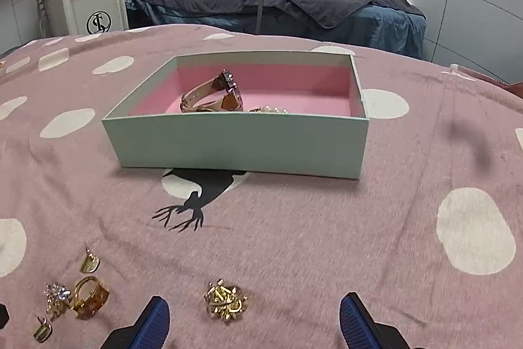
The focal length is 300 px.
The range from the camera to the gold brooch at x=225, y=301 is 14.3 centimeters.
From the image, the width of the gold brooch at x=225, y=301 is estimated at 2.1 centimeters.
